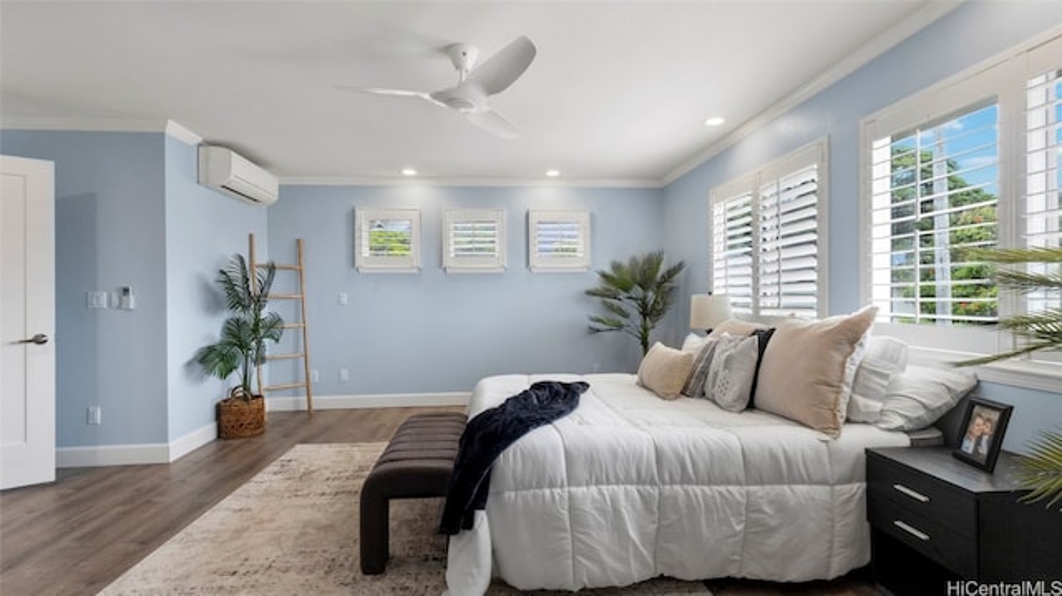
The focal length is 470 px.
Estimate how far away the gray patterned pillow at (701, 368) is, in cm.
276.0
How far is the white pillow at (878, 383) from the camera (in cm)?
212.9
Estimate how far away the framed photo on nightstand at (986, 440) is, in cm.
167.4
